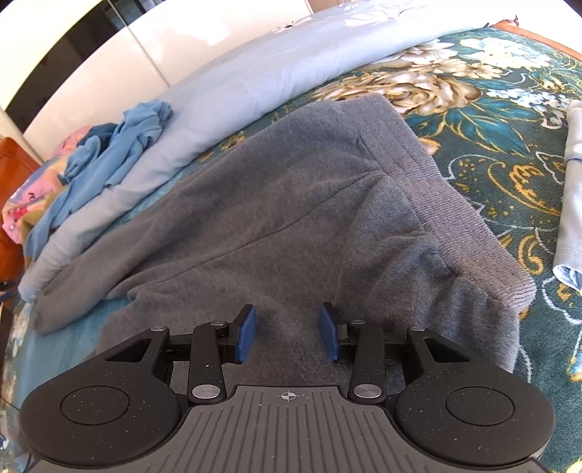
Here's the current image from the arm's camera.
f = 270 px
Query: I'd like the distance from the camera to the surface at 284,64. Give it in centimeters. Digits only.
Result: 38.7
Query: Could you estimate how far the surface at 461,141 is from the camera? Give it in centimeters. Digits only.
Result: 19.9
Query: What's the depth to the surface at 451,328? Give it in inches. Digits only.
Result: 3.8
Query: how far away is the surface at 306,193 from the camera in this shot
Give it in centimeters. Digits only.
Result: 17.9
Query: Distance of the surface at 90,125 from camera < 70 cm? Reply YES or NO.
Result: NO
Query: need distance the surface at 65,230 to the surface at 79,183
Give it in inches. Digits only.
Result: 4.1
